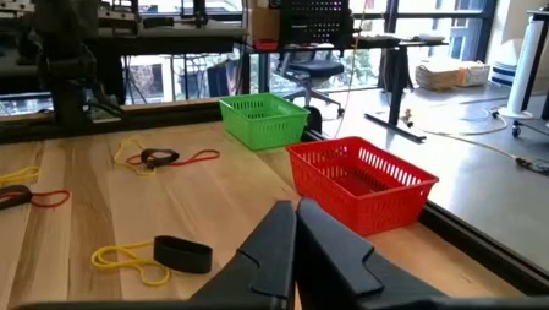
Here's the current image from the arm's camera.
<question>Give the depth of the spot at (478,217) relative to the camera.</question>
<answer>2.11 m.</answer>
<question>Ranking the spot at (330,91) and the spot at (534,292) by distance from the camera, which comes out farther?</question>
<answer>The spot at (330,91).</answer>
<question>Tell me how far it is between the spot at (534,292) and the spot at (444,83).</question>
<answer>4.76 m.</answer>
